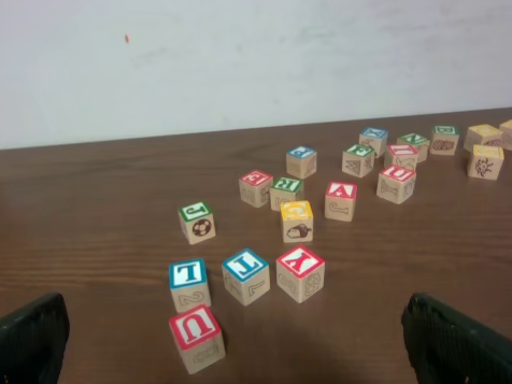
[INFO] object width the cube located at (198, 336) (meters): 0.032
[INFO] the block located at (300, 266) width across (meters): 0.041
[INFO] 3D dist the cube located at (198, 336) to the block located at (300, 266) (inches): 3.9
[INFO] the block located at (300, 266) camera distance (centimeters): 28.7
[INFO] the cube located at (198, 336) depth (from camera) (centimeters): 24.2
